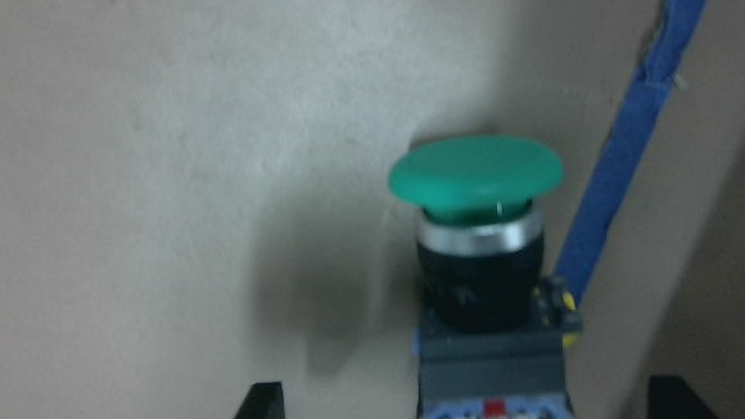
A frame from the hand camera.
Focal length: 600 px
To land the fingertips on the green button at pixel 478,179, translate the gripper 0cm to the right, 6cm up and 3cm back.
